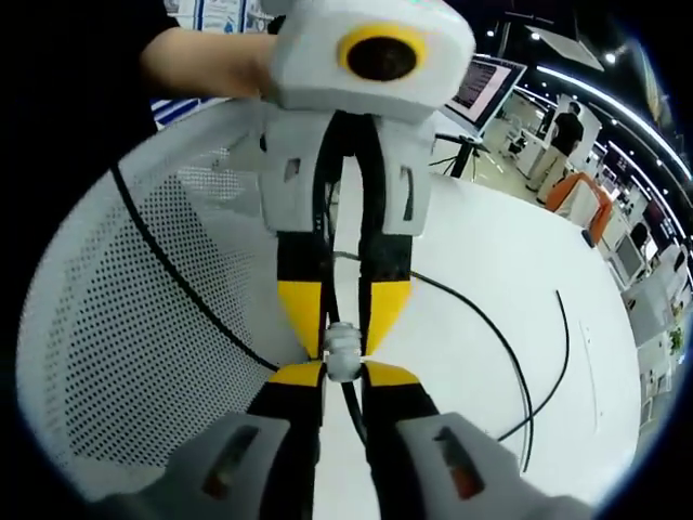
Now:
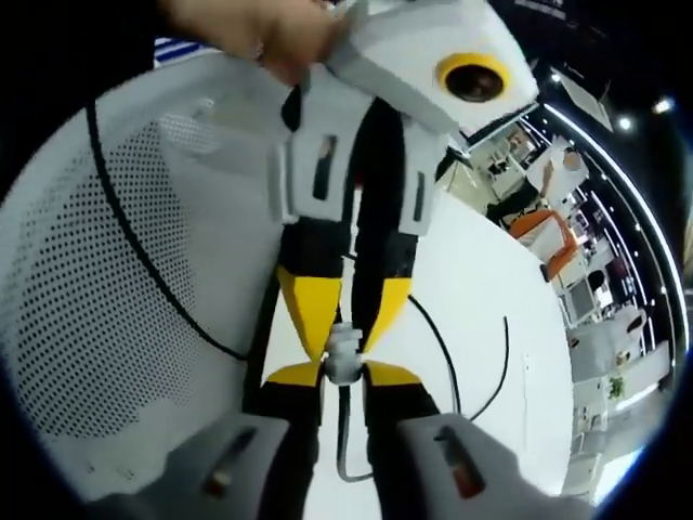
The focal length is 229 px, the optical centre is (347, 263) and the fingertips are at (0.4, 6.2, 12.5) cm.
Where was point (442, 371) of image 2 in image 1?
[503, 361]
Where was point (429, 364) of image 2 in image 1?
[488, 356]
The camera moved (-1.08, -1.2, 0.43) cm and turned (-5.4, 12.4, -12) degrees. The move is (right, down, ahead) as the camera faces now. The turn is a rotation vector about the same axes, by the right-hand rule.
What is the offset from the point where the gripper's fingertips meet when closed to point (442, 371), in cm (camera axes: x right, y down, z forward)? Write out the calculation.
Same point in image 1: (503, 361)
Lens distortion: too large to triangulate
Estimated depth ≈ 30.1 cm
Right of the camera ≈ 14.5 cm
Down from the camera ≈ 16.4 cm
From the fingertips = (right, down, depth) - fingertips = (14.5, 16.4, 30.1) - (0.4, 6.2, 12.5) = (14.1, 10.2, 17.6) cm
Between the fingers? no
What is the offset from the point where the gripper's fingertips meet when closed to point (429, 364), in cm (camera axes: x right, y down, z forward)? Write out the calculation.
Same point in image 1: (488, 356)
Lens distortion: too large to triangulate
Estimated depth ≈ 29.8 cm
Right of the camera ≈ 12.0 cm
Down from the camera ≈ 14.9 cm
From the fingertips = (right, down, depth) - fingertips = (12.0, 14.9, 29.8) - (0.4, 6.2, 12.5) = (11.6, 8.7, 17.3) cm
Between the fingers? no
